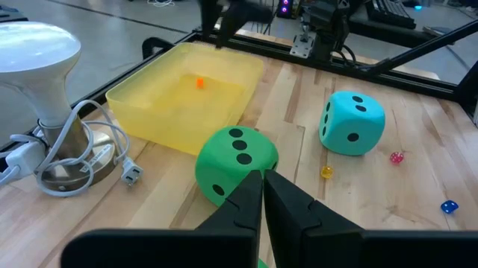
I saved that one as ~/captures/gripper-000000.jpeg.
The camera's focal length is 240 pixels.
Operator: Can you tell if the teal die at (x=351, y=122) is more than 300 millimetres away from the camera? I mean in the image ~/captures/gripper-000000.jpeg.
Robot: Yes.
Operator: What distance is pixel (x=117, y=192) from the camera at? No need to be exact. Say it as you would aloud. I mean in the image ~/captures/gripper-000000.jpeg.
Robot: Two hundred ninety-eight millimetres.
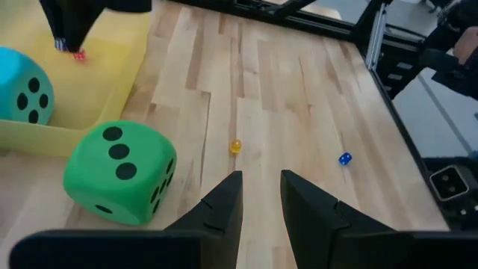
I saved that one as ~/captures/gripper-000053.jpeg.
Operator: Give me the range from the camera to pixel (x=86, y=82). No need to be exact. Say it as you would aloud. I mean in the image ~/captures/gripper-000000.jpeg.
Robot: Two thousand sixty-four millimetres.
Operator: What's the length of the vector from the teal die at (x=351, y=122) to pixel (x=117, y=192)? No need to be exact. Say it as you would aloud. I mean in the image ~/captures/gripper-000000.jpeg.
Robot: Three hundred thirty-four millimetres.
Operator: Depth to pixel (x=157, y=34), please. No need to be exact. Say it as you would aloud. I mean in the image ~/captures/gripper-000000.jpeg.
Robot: Three thousand fifty-seven millimetres.
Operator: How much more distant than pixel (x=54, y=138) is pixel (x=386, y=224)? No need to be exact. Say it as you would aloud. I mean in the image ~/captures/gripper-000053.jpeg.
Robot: Eighty-four millimetres.
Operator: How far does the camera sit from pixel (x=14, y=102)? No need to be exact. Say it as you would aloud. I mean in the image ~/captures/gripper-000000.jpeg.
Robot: One thousand seven hundred eighty millimetres.
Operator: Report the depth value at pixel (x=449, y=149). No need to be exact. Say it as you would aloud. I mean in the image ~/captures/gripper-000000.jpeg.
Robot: Four hundred forty-eight millimetres.
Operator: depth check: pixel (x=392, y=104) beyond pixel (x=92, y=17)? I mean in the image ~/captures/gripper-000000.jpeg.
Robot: No.
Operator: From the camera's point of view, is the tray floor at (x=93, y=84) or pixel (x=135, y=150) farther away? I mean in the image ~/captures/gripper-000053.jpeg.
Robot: The tray floor at (x=93, y=84).
